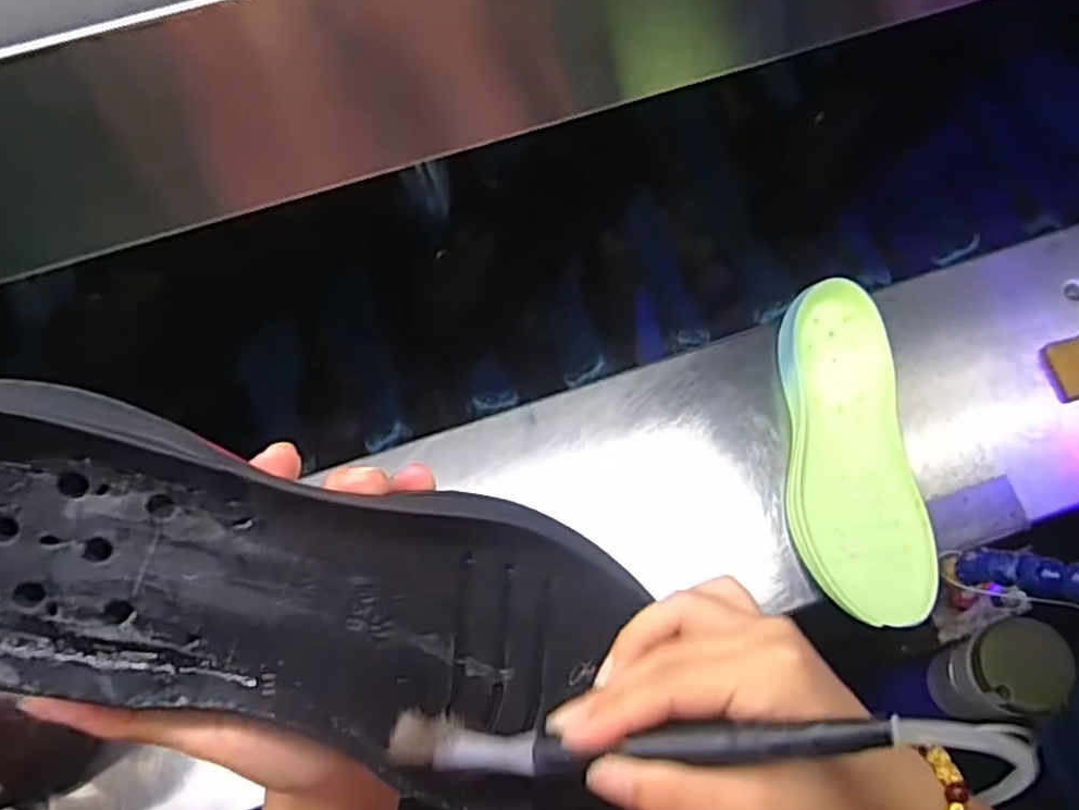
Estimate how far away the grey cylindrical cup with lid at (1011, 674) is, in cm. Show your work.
Opposite edges: (927, 670), (1076, 669)
Physical span ~ 13.2 cm
Span in pixels = sqrt((1076 - 927)**2 + (670 - 669)**2) = 149 px
Focal length ~ 760 px
Distance from the camera = focal length * physical span / span in pixels = 760 * 13.2 / 149 = 67.3 cm
